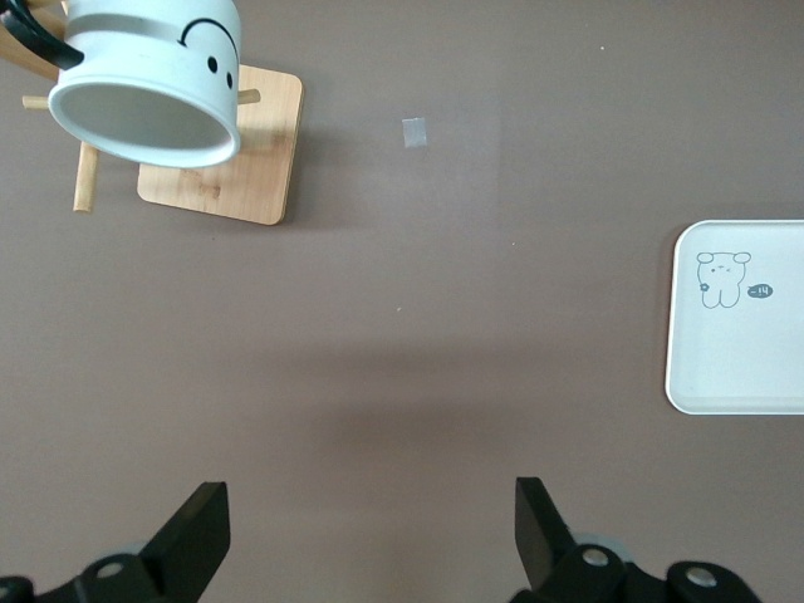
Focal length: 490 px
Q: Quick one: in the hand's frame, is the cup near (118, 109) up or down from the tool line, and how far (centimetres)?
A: The gripper should go 16.7 cm up.
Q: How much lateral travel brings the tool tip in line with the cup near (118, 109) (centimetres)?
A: Approximately 16.0 cm left.
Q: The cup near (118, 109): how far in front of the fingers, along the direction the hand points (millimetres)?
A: 135 mm from the fingertips.
